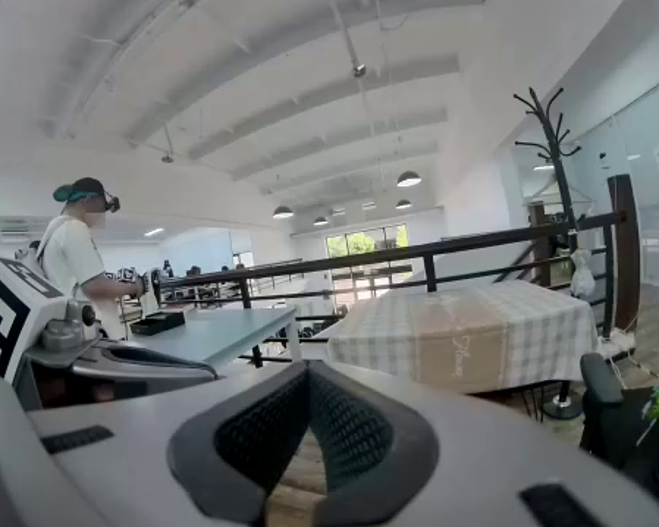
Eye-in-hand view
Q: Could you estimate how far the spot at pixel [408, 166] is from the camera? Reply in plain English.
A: 5.06 m.
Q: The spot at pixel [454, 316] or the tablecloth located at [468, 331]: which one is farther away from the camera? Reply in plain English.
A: The spot at pixel [454, 316], by depth.
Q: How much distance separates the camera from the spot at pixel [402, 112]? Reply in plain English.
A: The camera is 3.56 m from the spot at pixel [402, 112].
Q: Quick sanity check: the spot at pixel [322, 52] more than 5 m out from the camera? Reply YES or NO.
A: NO
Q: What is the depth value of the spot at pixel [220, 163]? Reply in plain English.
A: Looks like 4.17 m.
